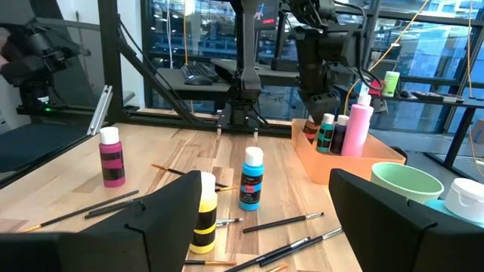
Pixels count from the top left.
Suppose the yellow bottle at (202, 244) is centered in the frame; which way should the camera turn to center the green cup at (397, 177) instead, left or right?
right
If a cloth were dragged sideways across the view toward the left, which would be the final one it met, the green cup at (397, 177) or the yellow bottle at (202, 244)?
the yellow bottle
